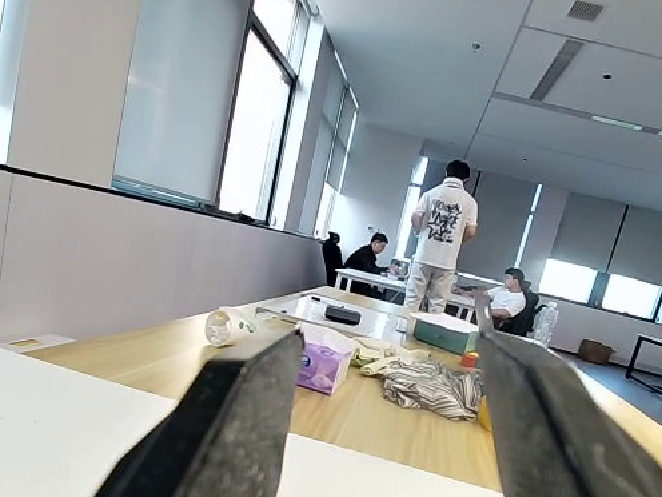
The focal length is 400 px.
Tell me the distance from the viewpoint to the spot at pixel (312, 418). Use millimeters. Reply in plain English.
The spot at pixel (312, 418) sits 511mm from the camera.
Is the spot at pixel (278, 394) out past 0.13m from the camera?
No.
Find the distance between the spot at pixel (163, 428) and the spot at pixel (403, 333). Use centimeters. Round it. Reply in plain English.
The spot at pixel (163, 428) and the spot at pixel (403, 333) are 107cm apart.
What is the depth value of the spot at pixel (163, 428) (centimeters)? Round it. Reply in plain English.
The range from the camera to the spot at pixel (163, 428) is 6cm.
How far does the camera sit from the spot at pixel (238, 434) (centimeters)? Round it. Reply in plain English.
From where the picture was taken, the spot at pixel (238, 434) is about 6cm away.
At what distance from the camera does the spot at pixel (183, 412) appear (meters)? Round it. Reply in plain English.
The spot at pixel (183, 412) is at a depth of 0.06m.
